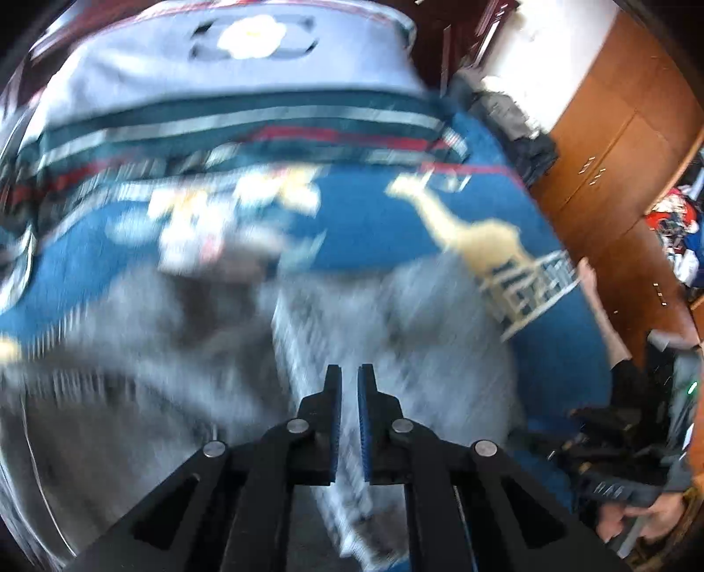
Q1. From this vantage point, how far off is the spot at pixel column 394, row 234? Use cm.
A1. 25 cm

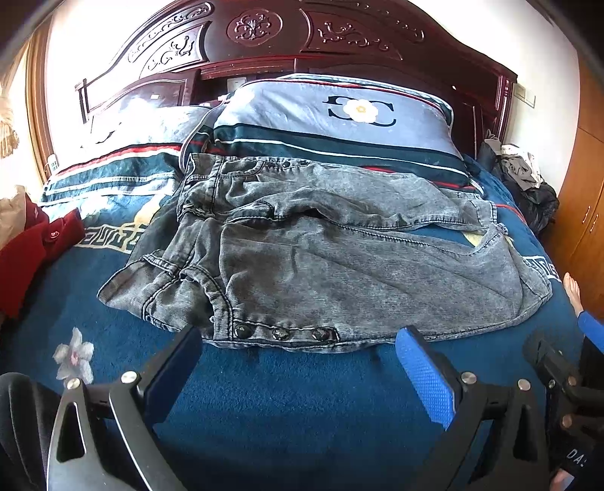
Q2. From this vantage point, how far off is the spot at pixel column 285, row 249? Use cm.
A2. 26 cm

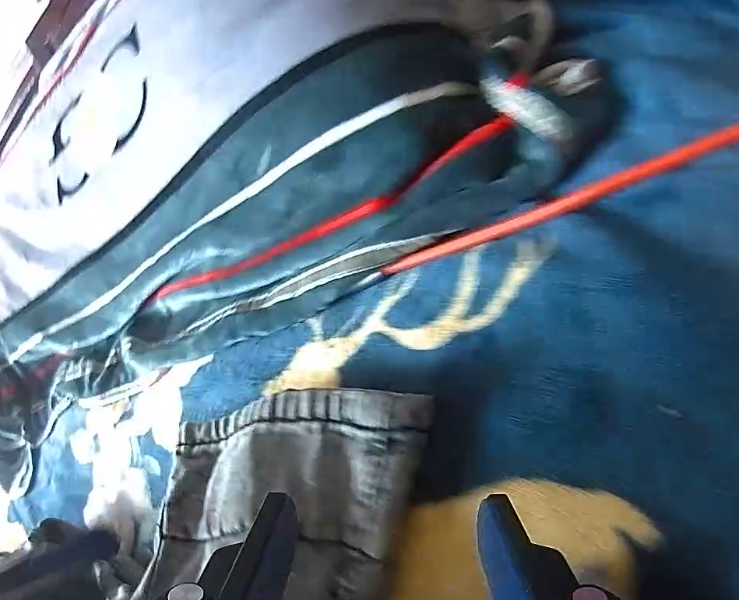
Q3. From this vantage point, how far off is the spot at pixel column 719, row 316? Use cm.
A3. 12 cm

